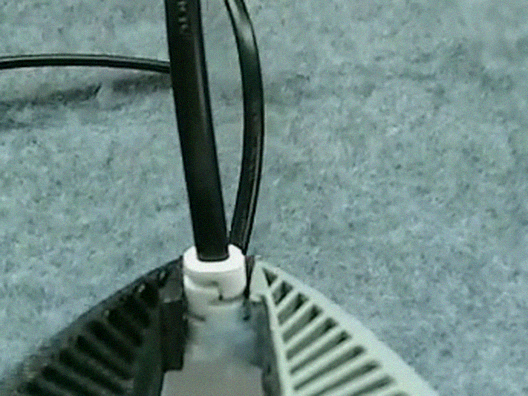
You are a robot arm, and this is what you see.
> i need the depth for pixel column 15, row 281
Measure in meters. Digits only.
0.176
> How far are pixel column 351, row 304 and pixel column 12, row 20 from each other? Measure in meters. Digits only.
0.127
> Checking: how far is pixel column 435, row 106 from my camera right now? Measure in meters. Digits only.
0.193
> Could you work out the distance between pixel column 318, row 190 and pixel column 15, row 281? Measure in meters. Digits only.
0.082
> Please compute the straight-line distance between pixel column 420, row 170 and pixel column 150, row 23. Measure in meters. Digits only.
0.088
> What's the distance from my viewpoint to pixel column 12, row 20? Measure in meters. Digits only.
0.200
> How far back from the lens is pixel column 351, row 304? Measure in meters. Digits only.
0.176
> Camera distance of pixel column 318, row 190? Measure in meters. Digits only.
0.185
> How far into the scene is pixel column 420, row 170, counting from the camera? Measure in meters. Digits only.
0.187
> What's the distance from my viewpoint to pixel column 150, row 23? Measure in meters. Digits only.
0.201
